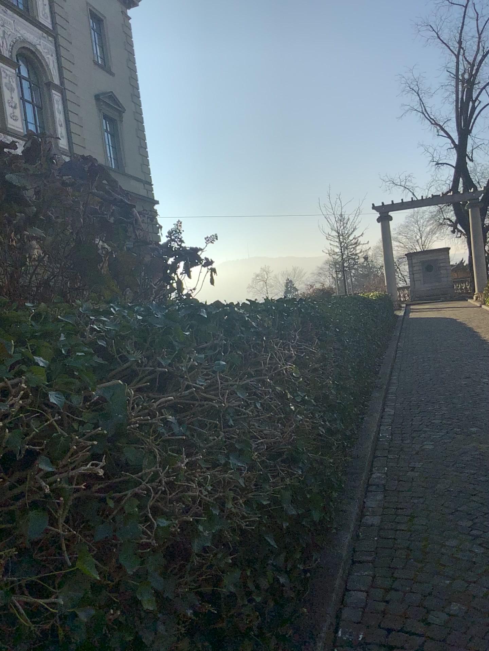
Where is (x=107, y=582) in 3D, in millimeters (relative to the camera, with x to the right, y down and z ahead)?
(-293, 568, 1164)

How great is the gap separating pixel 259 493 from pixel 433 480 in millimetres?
2453

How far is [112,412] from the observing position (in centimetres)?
140

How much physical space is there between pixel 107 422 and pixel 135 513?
238 mm

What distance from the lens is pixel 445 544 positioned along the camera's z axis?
3.13m

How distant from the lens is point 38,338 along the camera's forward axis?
1369 millimetres

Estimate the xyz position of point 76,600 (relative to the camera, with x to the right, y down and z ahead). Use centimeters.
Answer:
(-32, 55, 105)

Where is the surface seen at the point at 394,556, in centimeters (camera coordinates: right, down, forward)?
(86, 135, 306)

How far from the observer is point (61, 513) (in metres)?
1.10

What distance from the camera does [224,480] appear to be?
1.87m

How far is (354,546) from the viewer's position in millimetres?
3217

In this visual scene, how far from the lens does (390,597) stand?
2693 mm

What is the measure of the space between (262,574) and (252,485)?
0.32m

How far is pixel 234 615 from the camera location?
171 cm

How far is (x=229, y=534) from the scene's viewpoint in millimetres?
1631
